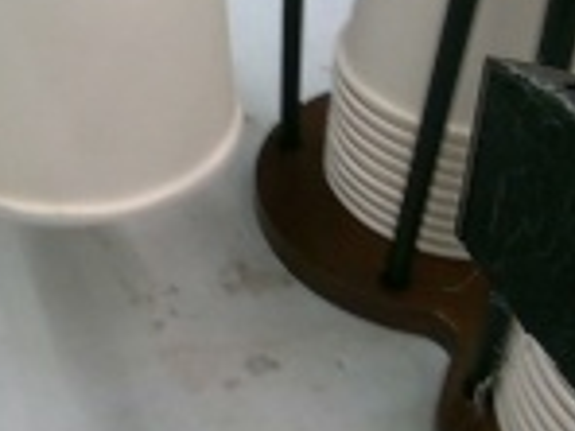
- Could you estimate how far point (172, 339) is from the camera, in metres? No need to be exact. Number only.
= 0.24
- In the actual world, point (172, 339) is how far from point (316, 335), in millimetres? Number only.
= 39
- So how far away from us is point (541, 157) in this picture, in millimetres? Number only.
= 101
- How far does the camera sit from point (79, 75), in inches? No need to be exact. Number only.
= 6
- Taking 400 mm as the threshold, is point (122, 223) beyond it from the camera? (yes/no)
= No.
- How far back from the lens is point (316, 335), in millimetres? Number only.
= 241
